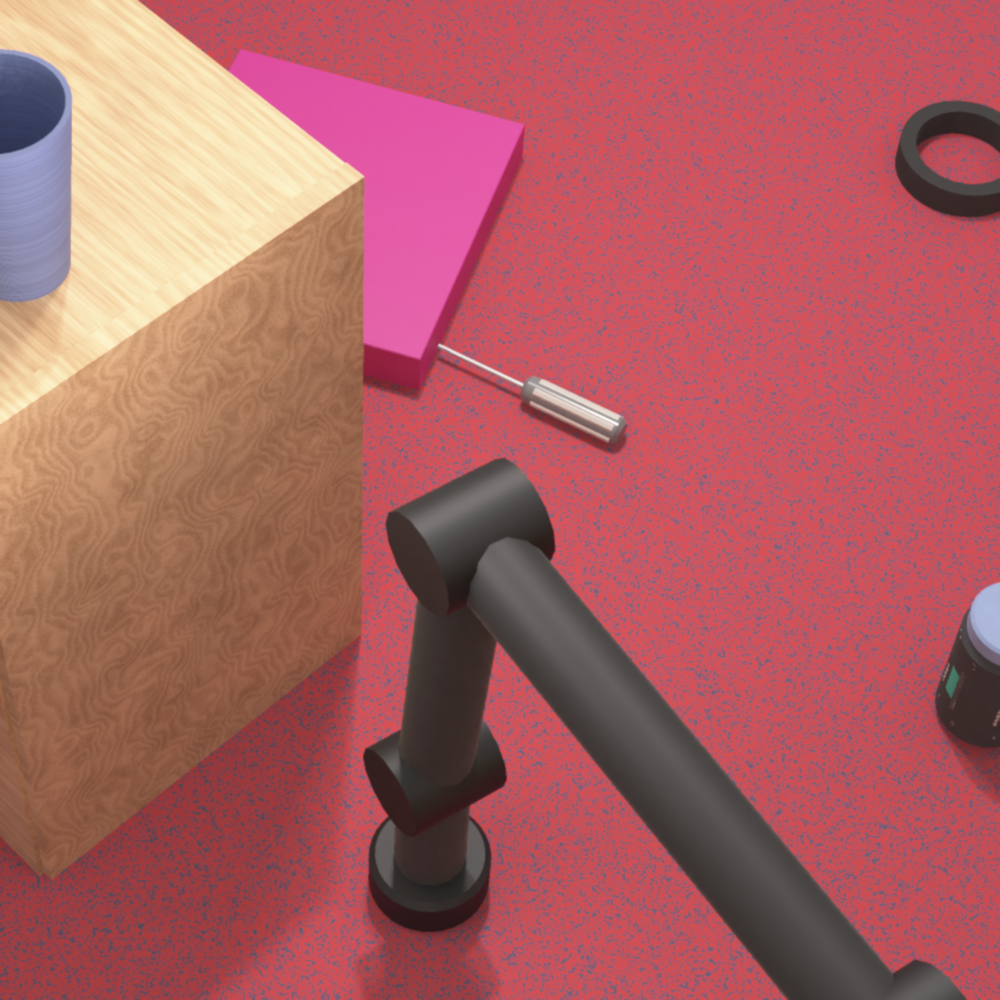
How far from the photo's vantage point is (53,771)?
1418 millimetres

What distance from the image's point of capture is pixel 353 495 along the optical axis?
1.484 m

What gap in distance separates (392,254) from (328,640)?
32.4cm

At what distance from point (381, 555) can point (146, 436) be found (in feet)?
1.336

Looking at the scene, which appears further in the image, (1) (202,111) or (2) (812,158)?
(2) (812,158)

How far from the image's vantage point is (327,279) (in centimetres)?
130.5

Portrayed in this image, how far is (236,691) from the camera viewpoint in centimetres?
153.1

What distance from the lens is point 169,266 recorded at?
122.7cm

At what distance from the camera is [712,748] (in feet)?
5.181

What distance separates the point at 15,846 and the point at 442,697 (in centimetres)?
36.1

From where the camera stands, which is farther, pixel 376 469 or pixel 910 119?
pixel 910 119

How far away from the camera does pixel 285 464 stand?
139.7 cm

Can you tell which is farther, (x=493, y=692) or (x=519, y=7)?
(x=519, y=7)

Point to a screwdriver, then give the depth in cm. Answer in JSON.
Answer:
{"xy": [561, 404], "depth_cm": 171.4}

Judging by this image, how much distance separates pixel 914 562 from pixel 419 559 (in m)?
0.593

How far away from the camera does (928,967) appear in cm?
108.0

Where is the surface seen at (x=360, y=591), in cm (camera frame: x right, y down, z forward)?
(-8.9, 5.9, 157.6)

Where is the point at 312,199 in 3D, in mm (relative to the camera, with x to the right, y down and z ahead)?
(-96, -153, 1258)
